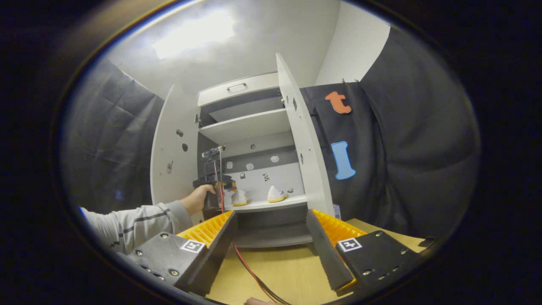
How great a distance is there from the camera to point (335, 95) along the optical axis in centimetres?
103.2

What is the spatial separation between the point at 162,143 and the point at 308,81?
8.434 feet

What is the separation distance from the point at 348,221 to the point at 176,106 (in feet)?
4.34

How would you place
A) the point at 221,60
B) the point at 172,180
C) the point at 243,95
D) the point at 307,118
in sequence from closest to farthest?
1. the point at 307,118
2. the point at 172,180
3. the point at 243,95
4. the point at 221,60

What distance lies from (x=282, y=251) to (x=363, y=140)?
1.03 metres

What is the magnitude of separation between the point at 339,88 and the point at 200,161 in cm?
134.1

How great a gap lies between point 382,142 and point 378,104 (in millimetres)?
368

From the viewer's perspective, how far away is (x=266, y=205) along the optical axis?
495 mm

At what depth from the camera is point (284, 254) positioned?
453 millimetres

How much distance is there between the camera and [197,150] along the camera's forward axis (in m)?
0.60

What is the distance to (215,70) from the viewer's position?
1.50m

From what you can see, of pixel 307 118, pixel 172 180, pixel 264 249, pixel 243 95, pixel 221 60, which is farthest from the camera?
pixel 221 60

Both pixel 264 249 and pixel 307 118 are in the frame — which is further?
pixel 264 249

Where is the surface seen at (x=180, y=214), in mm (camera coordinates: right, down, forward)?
(-218, 161, 242)

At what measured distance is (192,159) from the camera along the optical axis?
544 millimetres

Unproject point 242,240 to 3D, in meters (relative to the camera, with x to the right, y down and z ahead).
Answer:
(-0.128, 0.425, 0.476)

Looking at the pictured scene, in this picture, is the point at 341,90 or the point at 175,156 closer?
the point at 175,156

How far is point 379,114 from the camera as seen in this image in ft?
2.72

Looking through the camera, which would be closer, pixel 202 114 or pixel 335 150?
pixel 202 114

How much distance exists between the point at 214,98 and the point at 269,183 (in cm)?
65.0

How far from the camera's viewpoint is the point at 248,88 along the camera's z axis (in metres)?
0.65

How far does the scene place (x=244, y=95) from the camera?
0.66m

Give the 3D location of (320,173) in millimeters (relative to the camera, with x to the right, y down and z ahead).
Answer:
(98, 42, 257)
